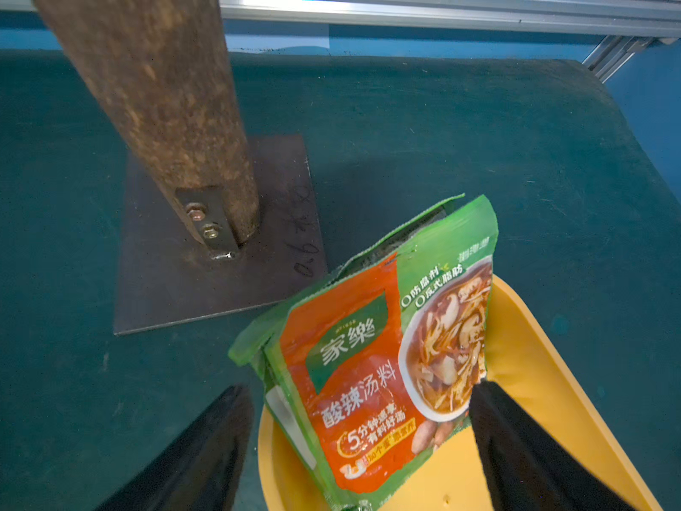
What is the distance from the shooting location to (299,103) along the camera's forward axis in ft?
0.95

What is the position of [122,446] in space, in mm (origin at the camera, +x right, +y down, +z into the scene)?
(-127, 103, 181)

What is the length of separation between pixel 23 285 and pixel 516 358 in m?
0.33

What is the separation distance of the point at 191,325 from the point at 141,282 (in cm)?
4.7

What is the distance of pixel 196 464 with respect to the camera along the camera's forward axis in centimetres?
7.3

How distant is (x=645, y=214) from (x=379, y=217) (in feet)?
1.02

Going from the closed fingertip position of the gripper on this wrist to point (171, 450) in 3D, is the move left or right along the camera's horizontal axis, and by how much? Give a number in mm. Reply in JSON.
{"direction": "left", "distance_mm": 46}

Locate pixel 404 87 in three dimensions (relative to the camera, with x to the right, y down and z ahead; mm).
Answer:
(74, -181, 317)

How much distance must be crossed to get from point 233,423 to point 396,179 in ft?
0.76

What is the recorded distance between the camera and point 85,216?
0.736ft

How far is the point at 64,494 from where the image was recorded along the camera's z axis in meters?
0.17

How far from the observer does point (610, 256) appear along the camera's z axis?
27.4 centimetres

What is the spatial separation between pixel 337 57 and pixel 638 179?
38.4 cm

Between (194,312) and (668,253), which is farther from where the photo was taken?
(668,253)

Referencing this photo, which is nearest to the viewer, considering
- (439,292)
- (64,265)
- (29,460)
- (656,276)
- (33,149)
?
(439,292)

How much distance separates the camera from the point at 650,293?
0.26 metres

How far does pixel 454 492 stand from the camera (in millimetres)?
189

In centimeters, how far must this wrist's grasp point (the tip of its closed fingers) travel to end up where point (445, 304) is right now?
6.6

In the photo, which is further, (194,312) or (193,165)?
(194,312)

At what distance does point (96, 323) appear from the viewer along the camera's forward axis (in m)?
0.20

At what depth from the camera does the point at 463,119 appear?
12.32 inches

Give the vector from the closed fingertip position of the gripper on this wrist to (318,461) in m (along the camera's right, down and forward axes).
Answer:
(-0.015, 0.037, 0.032)

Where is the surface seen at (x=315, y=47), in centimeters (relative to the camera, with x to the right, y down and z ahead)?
(-2.8, -22.4, 32.1)

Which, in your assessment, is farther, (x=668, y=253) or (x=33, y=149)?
(x=668, y=253)

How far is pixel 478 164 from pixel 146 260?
1.022 feet

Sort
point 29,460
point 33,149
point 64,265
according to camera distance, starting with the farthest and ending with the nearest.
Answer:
point 33,149, point 64,265, point 29,460

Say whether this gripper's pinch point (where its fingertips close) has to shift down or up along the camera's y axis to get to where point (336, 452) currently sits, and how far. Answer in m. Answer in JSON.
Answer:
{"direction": "down", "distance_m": 0.035}
